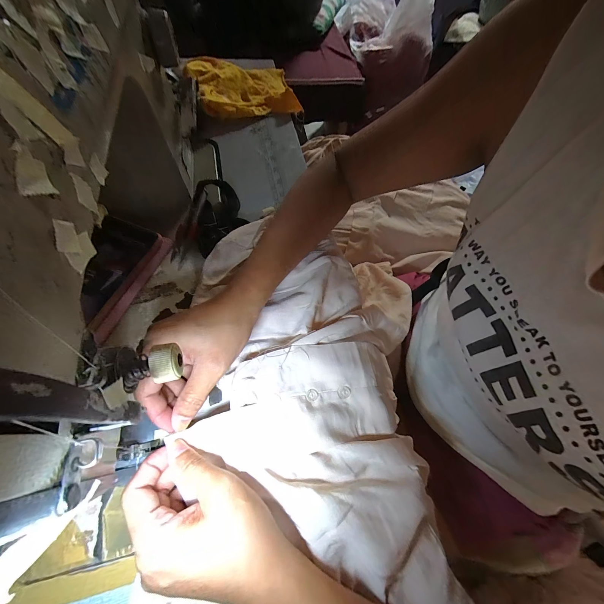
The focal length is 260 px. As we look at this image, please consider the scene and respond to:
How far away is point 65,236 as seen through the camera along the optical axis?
0.346 ft

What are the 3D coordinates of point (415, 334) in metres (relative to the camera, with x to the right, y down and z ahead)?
(0.163, 0.046, 0.374)

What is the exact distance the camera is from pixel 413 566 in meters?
0.20

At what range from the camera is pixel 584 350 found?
16.5 cm

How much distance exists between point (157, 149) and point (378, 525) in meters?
0.40

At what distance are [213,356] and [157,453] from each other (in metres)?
0.08

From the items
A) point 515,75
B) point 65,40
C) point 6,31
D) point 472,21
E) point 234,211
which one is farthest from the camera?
point 472,21

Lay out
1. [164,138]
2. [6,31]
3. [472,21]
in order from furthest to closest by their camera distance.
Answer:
[472,21]
[164,138]
[6,31]

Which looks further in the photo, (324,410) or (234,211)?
(234,211)

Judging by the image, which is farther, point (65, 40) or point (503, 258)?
point (503, 258)

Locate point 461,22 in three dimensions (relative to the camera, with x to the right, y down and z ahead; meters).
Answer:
(0.862, -1.513, 1.414)

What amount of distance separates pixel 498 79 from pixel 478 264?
0.13 meters

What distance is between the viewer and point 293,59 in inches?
42.67

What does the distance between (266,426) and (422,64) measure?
1555 mm

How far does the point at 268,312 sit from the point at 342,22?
1822 mm

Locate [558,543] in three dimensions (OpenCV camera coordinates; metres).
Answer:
(0.343, 0.322, 0.349)

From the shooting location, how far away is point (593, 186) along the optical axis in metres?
0.14

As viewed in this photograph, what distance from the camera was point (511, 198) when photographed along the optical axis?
7.21 inches

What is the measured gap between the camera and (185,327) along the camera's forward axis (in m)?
0.20

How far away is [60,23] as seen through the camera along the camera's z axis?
12.8 centimetres

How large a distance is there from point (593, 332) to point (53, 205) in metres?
0.28

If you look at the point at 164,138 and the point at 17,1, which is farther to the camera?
the point at 164,138

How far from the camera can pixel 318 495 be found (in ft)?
0.60
